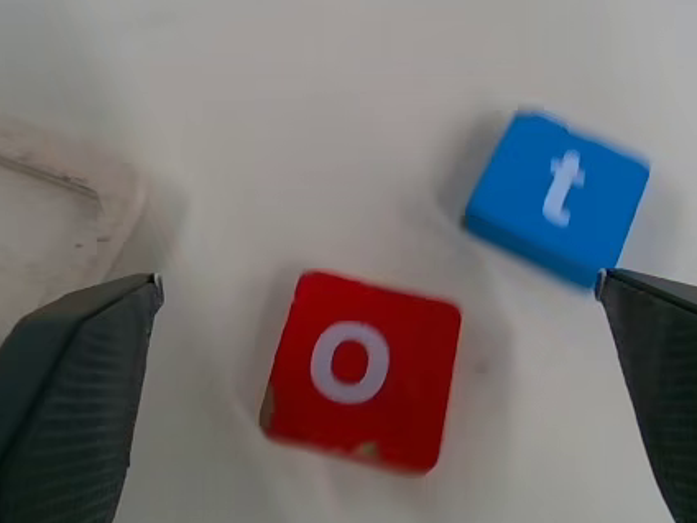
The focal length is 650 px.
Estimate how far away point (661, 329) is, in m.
0.09
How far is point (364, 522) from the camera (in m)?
0.11
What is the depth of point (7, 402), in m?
0.06
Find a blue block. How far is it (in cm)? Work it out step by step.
Position in the image: (554, 199)
Endpoints: (490, 163), (628, 231)
Span in pixels = sqrt((628 - 490)^2 + (231 - 163)^2) = 154 px
Actual span ≈ 3.2 cm
Depth = focal length * actual span / span in pixels = 650 * 3.2 / 154 = 13.5 cm
